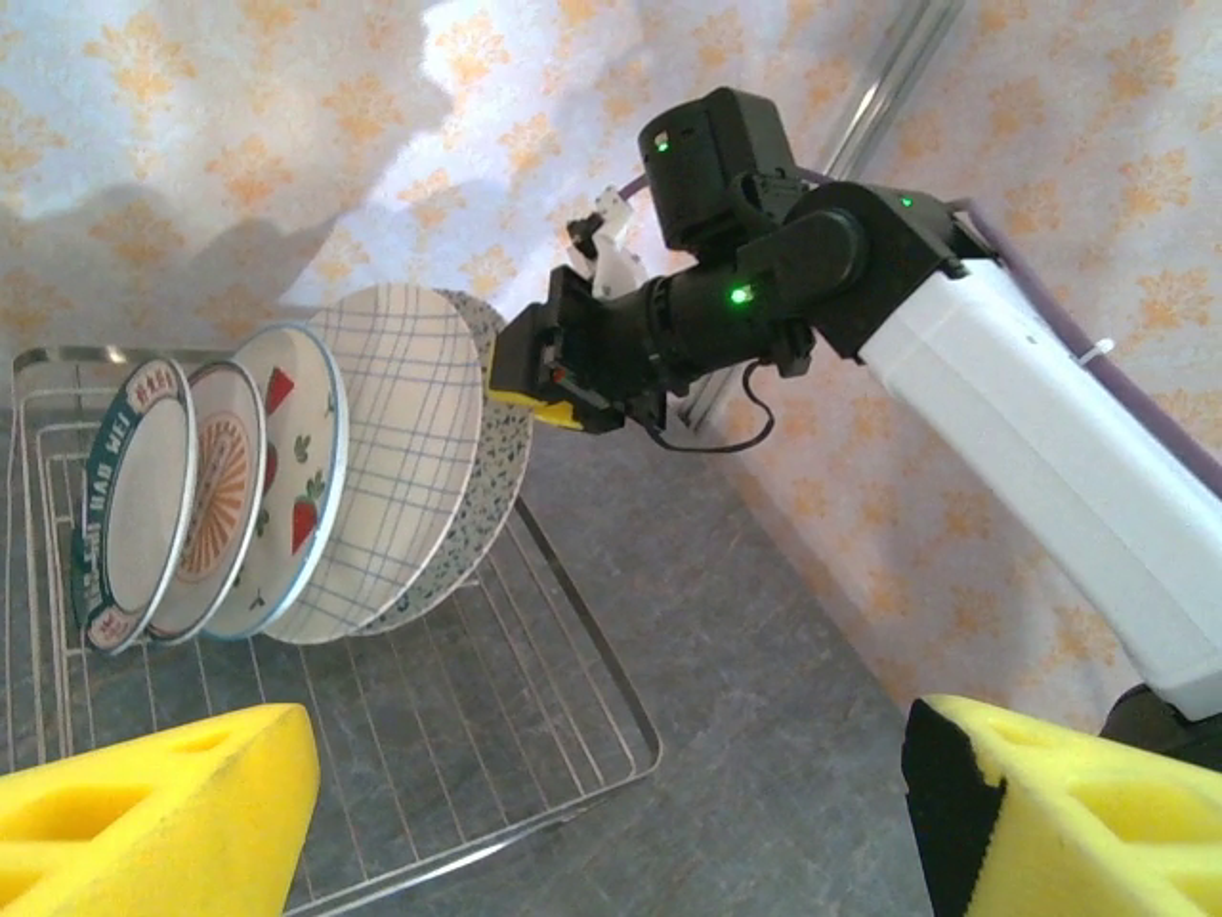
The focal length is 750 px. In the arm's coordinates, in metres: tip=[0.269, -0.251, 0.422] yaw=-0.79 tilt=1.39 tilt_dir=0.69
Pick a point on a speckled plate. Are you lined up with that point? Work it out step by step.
Speckled plate: pixel (506, 425)
Going straight down, the gripper lands: below the picture
Error right in the picture ≈ 0.013 m
Error up in the picture ≈ 0.315 m
Picture right, in the arm's axes = (cos(yaw), sin(yaw)) = (cos(-0.79), sin(-0.79)) = (0.704, -0.710)
Picture up, in the arm's axes = (-sin(yaw), cos(yaw)) = (0.710, 0.704)
Move = error right · picture right + error up · picture up = 0.013 · (0.704, -0.710) + 0.315 · (0.710, 0.704) = (0.233, 0.213) m
Goal = tip + move = (0.269, -0.251) + (0.233, 0.213) = (0.502, -0.038) m
Length of the move = √(0.233² + 0.213²) = 0.316 m
Lined up (within 0.02 m)? 0.316 ≥ 0.02, so no
